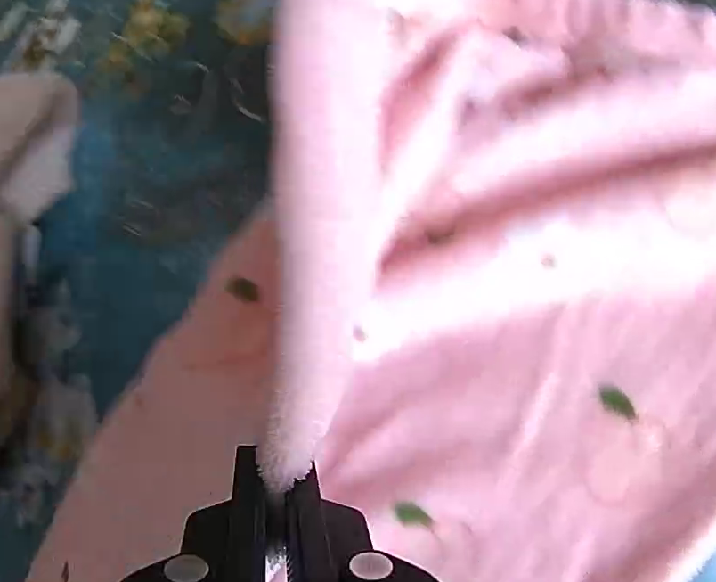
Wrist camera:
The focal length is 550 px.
Prompt: How far do you reckon the spot at pixel x=223, y=188 is from the spot at pixel x=538, y=176? I need it in centimeters. Round it.
Response: Roughly 20 cm.

Prompt: What's the as-the-crow-flies distance from the spot at pixel x=544, y=312 to the spot at pixel x=238, y=124? I need it in centimeters. Round it.
Response: Roughly 23 cm.

Prompt: how much further is the spot at pixel x=44, y=236 than the spot at pixel x=433, y=309 from the cam
I need it in centimeters. Round it.
Response: Roughly 21 cm.

Prompt: Estimate how far from the lens the spot at pixel x=238, y=124 is. I need it in centimeters. Round it.
Response: Roughly 35 cm.

Prompt: Out of the spot at pixel x=223, y=188 and the spot at pixel x=459, y=552, which is closer in?
Response: The spot at pixel x=459, y=552.

